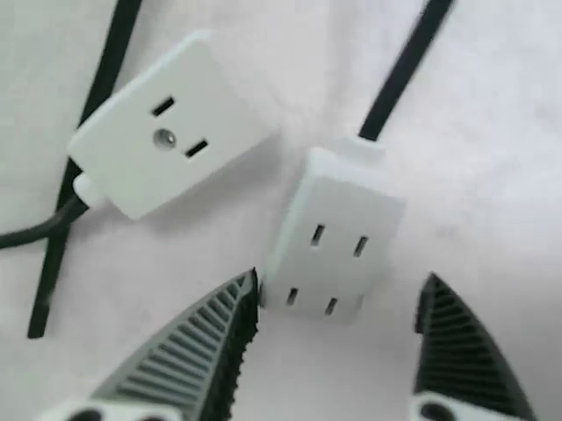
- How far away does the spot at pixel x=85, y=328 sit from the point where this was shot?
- 142 millimeters.
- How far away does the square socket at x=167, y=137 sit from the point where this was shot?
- 96 millimeters.
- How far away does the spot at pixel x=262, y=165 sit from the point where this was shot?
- 113 millimeters.
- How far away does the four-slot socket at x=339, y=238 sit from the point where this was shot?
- 106 millimeters.
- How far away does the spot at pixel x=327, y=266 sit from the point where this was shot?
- 110 millimeters.
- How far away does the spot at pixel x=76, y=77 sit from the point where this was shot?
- 102 millimeters.
